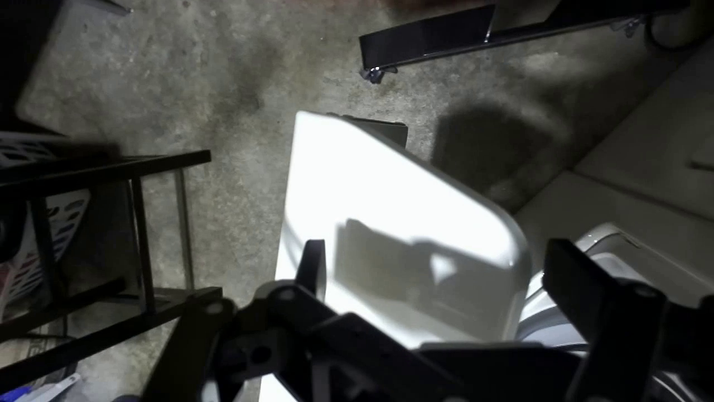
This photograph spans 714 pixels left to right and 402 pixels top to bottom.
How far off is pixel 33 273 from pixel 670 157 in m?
1.483

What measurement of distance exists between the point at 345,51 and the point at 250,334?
3.323 feet

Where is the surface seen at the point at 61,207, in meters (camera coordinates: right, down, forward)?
(-0.845, 0.010, 1.159)

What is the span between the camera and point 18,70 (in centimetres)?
127.8

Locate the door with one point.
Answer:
(357, 173)

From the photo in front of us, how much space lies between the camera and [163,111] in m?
1.183

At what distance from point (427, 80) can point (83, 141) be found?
1057 millimetres

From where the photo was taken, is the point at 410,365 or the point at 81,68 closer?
the point at 410,365

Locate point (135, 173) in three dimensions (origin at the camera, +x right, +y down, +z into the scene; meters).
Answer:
(-0.516, -0.069, 0.942)

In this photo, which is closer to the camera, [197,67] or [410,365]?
[410,365]

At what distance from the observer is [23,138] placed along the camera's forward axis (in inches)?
44.62

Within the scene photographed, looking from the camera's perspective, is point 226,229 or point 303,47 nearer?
point 303,47

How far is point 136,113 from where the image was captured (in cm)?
120.3

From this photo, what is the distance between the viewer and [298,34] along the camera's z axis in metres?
1.054

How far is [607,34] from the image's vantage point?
89.4cm

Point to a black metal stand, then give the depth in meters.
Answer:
[140, 240], 0.983 meters

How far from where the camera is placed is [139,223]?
0.980 m

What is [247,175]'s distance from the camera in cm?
115.3

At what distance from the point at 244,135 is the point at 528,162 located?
0.743m
